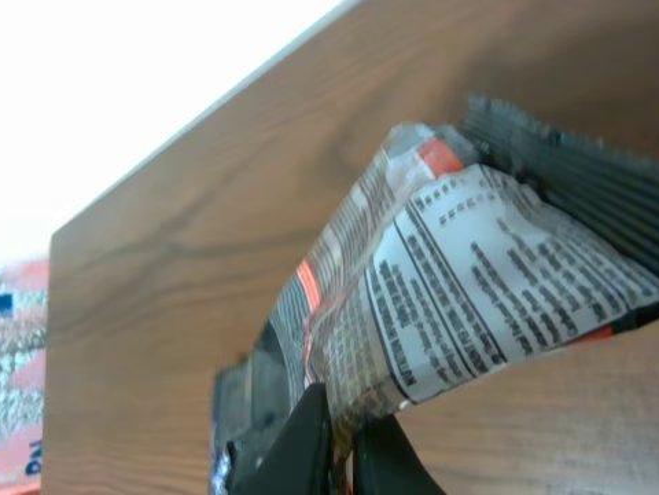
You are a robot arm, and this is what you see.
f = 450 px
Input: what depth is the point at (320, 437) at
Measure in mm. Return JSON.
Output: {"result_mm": 69}
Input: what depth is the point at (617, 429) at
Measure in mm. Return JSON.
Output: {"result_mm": 158}
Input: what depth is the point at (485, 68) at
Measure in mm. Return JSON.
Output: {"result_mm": 210}
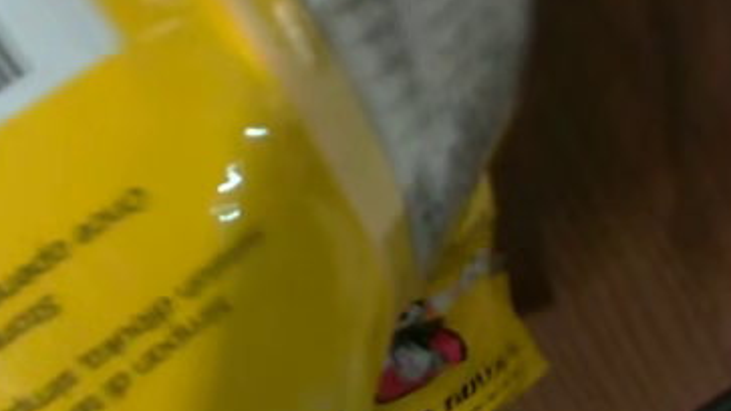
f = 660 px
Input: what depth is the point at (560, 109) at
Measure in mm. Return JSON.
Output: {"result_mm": 131}
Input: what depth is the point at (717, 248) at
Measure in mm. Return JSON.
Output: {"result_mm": 158}
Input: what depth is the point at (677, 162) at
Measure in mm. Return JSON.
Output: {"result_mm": 145}
